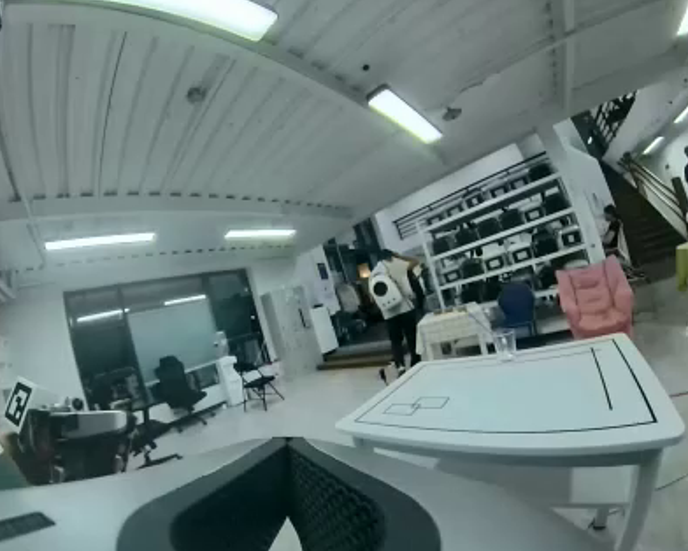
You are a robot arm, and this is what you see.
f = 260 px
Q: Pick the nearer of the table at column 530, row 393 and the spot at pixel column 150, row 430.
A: the table at column 530, row 393
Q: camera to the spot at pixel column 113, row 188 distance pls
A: 6.7 ft
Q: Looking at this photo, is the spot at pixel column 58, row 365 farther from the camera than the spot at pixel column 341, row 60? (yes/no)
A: yes
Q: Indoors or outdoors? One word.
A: Indoors
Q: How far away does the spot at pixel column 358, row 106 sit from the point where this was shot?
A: 6.9 ft
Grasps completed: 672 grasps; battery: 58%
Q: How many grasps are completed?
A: 672 grasps
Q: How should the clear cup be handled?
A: Grip it gently and keep it upright so it doesn't get crushed or spill.
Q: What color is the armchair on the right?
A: Pink
